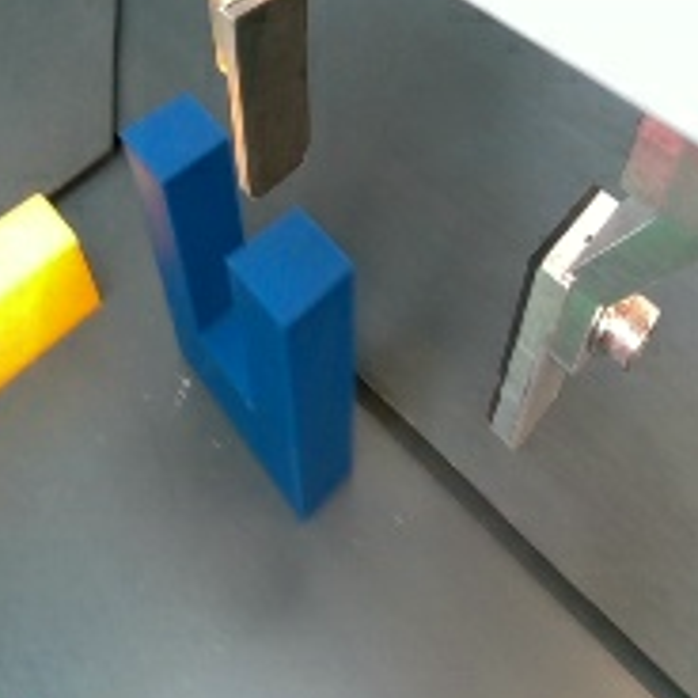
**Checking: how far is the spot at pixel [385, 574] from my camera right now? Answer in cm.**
24.9 cm.

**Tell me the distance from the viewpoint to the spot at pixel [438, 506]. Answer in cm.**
Close to 26.5 cm.

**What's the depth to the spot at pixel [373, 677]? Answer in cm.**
22.9 cm or so.

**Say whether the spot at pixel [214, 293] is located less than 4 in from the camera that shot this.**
no

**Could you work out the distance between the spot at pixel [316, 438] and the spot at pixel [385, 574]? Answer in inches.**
I get 2.2 in.

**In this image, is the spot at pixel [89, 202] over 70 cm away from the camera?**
no

